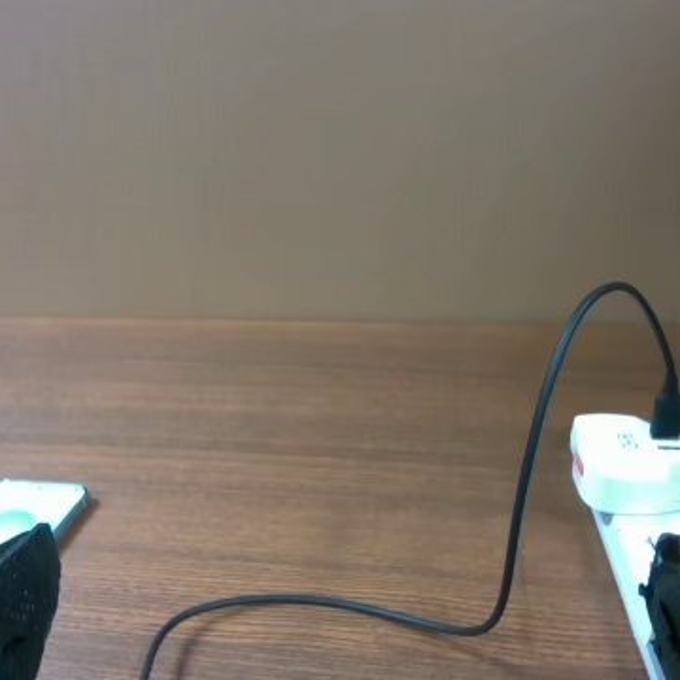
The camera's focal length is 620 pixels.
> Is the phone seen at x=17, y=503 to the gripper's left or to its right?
left
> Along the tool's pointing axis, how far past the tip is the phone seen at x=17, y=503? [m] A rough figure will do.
0.23
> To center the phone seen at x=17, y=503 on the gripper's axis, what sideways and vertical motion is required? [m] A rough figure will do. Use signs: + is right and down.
(-0.21, 0.18)
